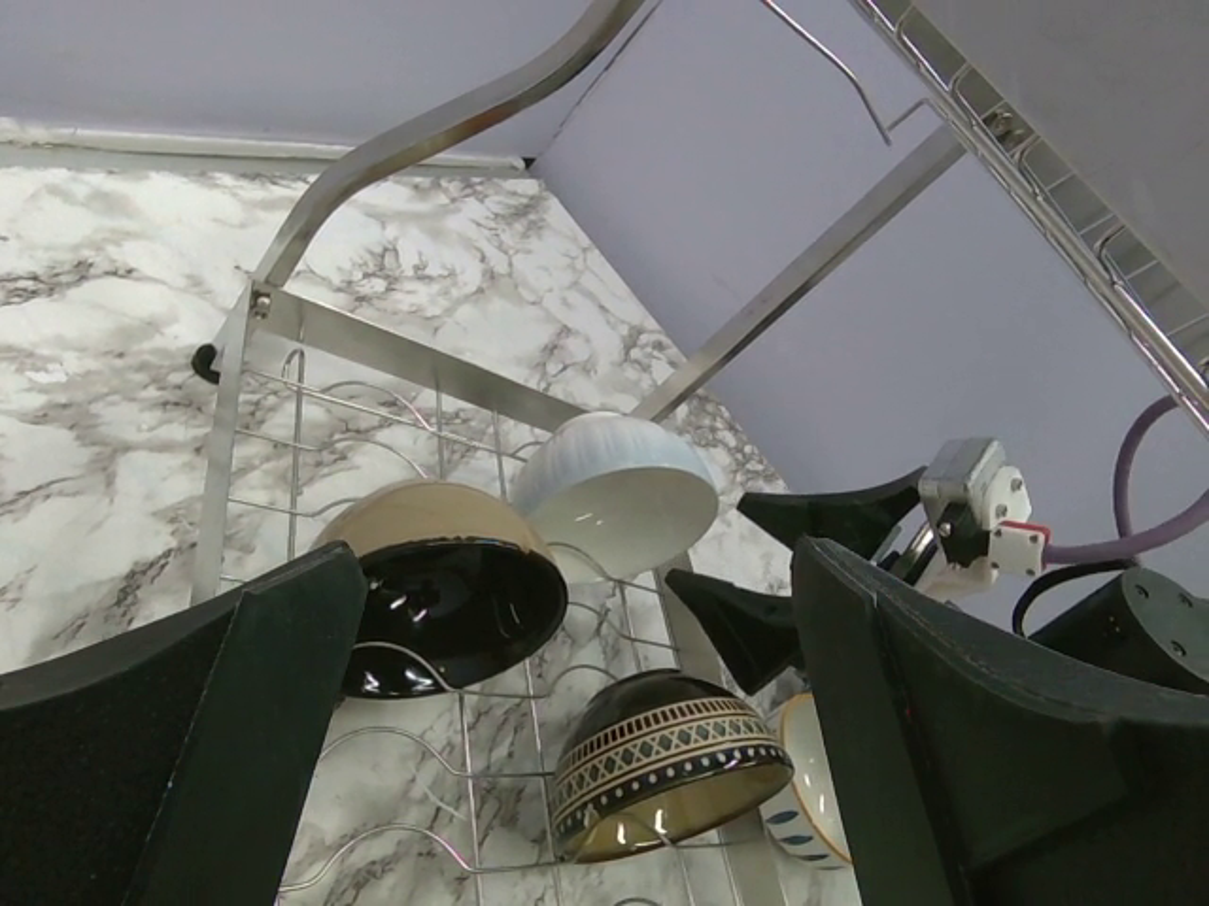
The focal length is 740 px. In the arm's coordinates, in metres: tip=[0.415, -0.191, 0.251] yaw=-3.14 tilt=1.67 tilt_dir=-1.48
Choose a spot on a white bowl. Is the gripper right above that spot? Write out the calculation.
White bowl: at (614, 489)
Going straight down, the gripper lands at: (189, 876)
Error right in the image ≈ 0.104 m
Error up in the image ≈ 0.174 m
Image right, in the arm's axes = (cos(yaw), sin(yaw)) = (cos(-3.14), sin(-3.14)) = (-1.000, -0.002)
Image up, in the arm's axes = (-sin(yaw), cos(yaw)) = (0.002, -1.000)
Move = error right × image right + error up × image up = 0.104 × (-1.000, -0.002) + 0.174 × (0.002, -1.000) = (-0.104, -0.174) m
Goal = tip + move = (0.415, -0.191) + (-0.104, -0.174) = (0.311, -0.365) m
Distance to move = √((-0.104)² + (-0.174)²) = 0.203 m
Lined up (within 0.02 m)? 0.203 ≥ 0.02, so no
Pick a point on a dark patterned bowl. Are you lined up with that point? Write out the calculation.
Dark patterned bowl: at (665, 759)
Going straight down, the gripper lands at: (189, 876)
Error right in the image ≈ 0.130 m
Error up in the image ≈ 0.039 m
Image right, in the arm's axes = (cos(yaw), sin(yaw)) = (cos(-3.14), sin(-3.14)) = (-1.000, -0.002)
Image up, in the arm's axes = (-sin(yaw), cos(yaw)) = (0.002, -1.000)
Move = error right × image right + error up × image up = 0.130 × (-1.000, -0.002) + 0.039 × (0.002, -1.000) = (-0.130, -0.039) m
Goal = tip + move = (0.415, -0.191) + (-0.130, -0.039) = (0.285, -0.230) m
Distance to move = √((-0.130)² + (-0.039)²) = 0.136 m
Lined up (within 0.02 m)? 0.136 ≥ 0.02, so no
